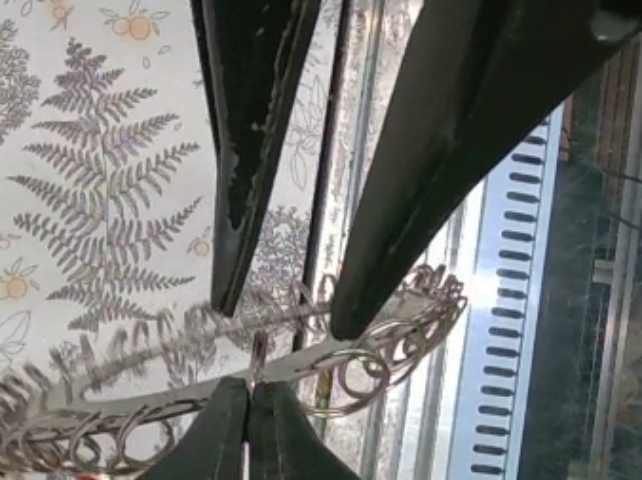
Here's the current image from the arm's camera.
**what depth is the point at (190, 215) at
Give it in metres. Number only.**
0.397

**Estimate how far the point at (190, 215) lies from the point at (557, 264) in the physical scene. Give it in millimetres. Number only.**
208

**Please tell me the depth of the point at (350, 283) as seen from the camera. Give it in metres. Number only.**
0.136

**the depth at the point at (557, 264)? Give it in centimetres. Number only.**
42.9

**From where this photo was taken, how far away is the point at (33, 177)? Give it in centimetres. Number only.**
38.5

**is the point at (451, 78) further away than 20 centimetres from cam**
Nope

